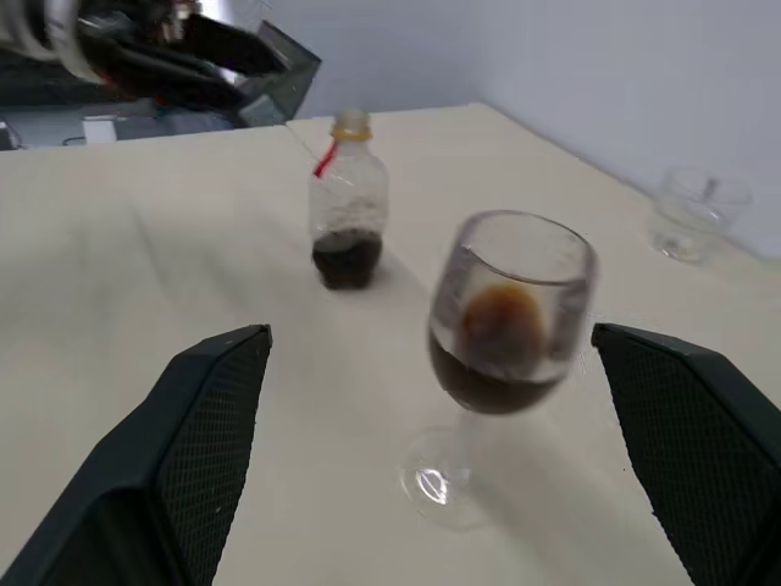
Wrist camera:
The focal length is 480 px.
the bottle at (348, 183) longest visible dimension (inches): 6.2
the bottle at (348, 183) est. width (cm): 6.6
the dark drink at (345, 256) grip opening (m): 0.060
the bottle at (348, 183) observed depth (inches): 15.5
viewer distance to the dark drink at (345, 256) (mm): 425
